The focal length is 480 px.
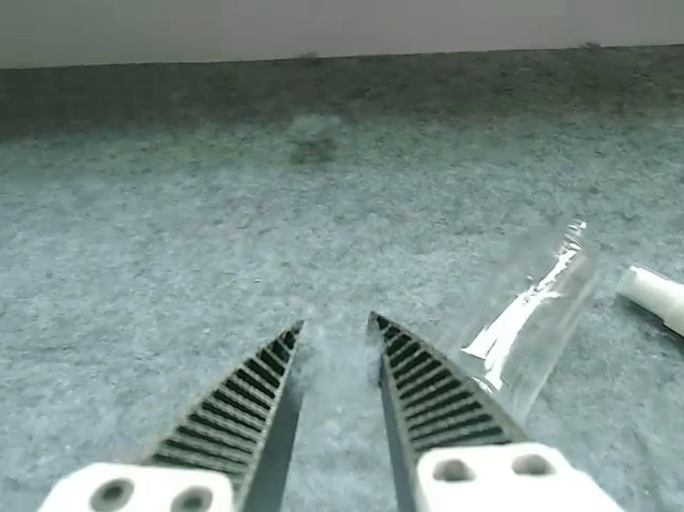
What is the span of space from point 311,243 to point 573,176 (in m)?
0.170

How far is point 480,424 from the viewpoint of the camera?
0.300 ft

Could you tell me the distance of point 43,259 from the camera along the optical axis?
273 mm

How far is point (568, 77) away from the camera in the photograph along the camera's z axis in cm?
38.3

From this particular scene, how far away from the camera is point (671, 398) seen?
20.4 cm

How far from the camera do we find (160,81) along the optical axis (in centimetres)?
40.6

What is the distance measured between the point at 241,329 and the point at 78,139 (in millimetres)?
220

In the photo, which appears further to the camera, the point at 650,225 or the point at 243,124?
the point at 243,124

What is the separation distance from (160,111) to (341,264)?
213mm

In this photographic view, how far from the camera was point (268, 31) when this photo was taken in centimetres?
41.1

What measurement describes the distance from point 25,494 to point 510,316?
219 mm

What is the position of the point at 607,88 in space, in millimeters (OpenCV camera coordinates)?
(203, -128, 371)

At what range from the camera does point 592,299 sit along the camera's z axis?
9.46 inches

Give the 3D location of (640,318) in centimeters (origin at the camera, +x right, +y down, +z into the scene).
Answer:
(14.2, 3.0, 23.1)

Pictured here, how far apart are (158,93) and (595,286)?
0.346 m

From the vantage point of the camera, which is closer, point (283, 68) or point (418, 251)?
point (418, 251)

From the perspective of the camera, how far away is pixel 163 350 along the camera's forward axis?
229mm

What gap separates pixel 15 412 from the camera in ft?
0.691

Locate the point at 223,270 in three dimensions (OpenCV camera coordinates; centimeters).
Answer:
(-6.4, 0.8, 26.2)

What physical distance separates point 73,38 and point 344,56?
0.234 m

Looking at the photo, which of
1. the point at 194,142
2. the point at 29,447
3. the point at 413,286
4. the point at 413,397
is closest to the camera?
the point at 413,397

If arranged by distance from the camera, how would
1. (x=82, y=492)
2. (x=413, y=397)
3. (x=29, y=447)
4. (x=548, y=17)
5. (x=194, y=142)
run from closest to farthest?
(x=82, y=492) < (x=413, y=397) < (x=29, y=447) < (x=194, y=142) < (x=548, y=17)

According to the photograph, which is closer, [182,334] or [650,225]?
[182,334]
